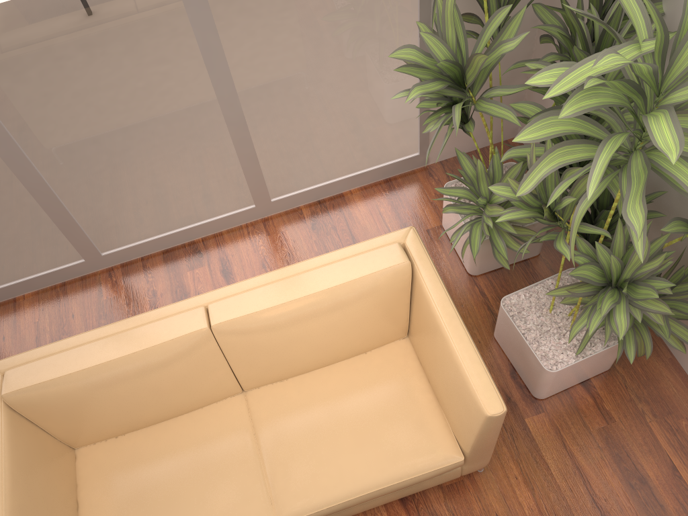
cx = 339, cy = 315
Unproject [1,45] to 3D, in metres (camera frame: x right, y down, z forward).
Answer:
(-1.33, -1.06, 2.33)

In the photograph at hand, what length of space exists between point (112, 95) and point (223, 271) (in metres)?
1.10

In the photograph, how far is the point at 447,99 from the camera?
2487 millimetres

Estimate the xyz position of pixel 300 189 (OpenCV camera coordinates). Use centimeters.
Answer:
(-23, -74, 346)

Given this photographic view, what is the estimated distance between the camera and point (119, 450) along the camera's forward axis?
2467 mm

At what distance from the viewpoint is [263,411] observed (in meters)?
2.49

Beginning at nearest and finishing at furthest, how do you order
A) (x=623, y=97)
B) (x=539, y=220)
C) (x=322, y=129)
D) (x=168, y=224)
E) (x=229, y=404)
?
(x=623, y=97)
(x=539, y=220)
(x=229, y=404)
(x=322, y=129)
(x=168, y=224)

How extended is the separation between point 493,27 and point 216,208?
1891mm

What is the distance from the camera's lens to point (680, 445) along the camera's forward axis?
2610 mm

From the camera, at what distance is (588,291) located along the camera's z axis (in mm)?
2022

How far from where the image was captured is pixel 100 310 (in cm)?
336

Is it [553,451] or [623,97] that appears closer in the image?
[623,97]

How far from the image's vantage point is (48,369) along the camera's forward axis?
2208 mm

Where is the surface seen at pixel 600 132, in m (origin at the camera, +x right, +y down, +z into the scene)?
(0.67, -0.47, 1.52)

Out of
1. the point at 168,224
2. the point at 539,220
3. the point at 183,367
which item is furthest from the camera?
the point at 168,224

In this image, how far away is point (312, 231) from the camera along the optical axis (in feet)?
11.4

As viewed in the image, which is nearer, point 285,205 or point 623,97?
point 623,97

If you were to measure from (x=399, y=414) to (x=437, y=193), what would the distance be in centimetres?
162

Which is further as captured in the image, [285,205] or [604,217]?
[285,205]

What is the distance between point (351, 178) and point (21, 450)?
2234mm

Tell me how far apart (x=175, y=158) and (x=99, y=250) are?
77 cm

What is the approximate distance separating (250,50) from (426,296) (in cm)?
140

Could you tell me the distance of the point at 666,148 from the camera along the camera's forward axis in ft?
3.88
